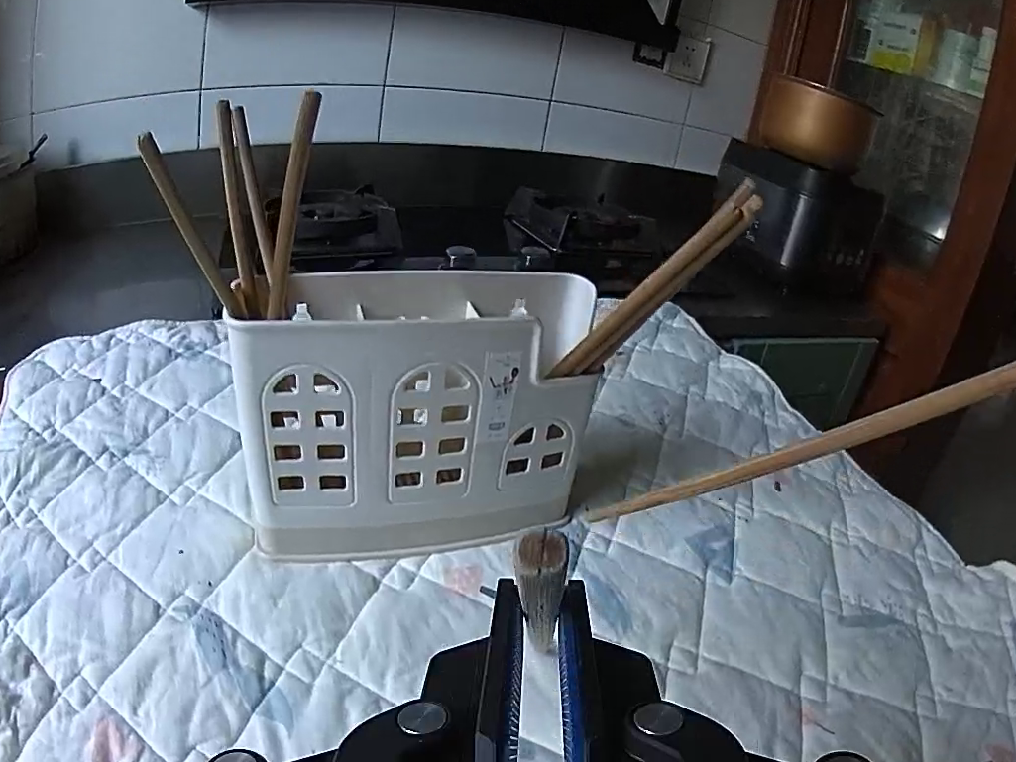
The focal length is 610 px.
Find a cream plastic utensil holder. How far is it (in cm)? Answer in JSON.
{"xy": [400, 422], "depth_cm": 28.9}
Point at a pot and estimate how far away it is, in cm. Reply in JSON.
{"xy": [820, 127], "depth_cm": 85.6}
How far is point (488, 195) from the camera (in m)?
1.089
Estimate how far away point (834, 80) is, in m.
1.043
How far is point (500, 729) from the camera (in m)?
0.078
